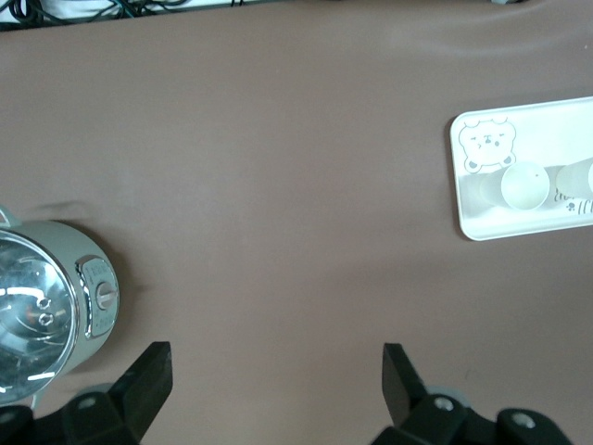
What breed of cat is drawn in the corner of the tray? It's not a cat; it looks like a bear.
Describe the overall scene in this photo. A brownish surface is seen from above, with a pale grey-green pot with a clear lid and a control dial at the left. At the right, a white tray with a cartoon animal drawing holds pale cup-like items. Black gripper parts reach in from the bottom, and dark cables lie in the top left corner.
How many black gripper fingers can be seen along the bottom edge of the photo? Two
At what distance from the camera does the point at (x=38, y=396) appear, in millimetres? 499 millimeters
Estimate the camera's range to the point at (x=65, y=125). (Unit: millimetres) 597 millimeters
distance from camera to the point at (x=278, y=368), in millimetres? 629 millimeters
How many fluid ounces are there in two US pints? Two US pints equal 32 US fluid ounces.
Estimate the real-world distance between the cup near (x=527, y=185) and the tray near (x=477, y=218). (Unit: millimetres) 100 millimeters
